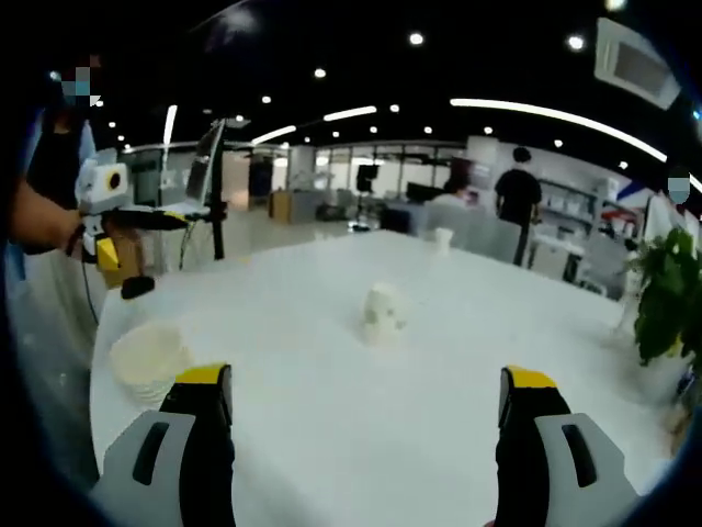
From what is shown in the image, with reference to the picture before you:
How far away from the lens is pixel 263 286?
0.469m

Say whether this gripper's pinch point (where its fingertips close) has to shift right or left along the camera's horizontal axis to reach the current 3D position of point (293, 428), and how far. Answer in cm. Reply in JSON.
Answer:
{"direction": "left", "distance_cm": 7.9}

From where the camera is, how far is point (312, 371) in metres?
0.262

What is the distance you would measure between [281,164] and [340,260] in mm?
6005

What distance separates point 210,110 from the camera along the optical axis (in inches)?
128.77

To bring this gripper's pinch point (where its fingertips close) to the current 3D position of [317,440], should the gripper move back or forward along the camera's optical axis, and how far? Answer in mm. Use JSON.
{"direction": "forward", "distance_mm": 43}

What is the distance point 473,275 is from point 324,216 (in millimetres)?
5418

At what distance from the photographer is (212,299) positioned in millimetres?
385

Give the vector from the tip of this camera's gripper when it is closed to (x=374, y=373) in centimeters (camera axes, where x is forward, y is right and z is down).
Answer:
(14.2, 0.3, 8.0)

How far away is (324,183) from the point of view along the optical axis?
5.708 meters

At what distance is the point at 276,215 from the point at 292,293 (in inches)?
214.88

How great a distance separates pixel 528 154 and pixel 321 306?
246.3 cm

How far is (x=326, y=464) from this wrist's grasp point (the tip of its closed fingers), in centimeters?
12.8

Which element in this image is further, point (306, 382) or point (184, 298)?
point (184, 298)

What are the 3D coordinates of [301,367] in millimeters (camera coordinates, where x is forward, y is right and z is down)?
(266, -78, 127)

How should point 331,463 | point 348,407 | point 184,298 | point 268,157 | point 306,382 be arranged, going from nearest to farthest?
point 331,463, point 348,407, point 306,382, point 184,298, point 268,157

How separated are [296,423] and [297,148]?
21.424 ft

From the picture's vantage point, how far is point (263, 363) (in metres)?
0.259

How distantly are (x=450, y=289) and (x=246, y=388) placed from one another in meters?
0.489

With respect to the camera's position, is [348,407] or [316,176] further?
[316,176]

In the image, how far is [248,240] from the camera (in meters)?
3.779

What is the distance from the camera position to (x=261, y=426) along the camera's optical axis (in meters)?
0.173

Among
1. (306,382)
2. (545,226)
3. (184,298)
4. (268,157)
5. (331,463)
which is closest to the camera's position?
(331,463)

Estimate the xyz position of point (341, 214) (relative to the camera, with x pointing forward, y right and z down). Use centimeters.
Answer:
(591.0, -55.8, -133.4)

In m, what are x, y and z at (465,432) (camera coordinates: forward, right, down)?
(0.182, 0.108, 0.175)

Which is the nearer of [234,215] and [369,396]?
[369,396]

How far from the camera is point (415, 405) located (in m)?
0.223
